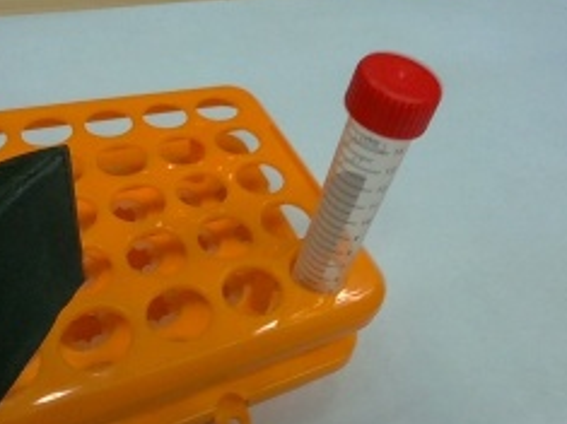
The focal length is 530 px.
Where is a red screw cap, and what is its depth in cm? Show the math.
Pixel: (392, 97)
Edge pixels: (356, 77), (429, 114)
Size in pixels = sqrt((429 - 356)**2 + (114 - 77)**2) = 82 px
Physical size ~ 1.8 cm
Distance = focal length * physical size / size in pixels = 530 * 1.8 / 82 = 11.6 cm
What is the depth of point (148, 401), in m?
0.138
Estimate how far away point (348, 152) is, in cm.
13.0
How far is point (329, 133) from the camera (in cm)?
30.4
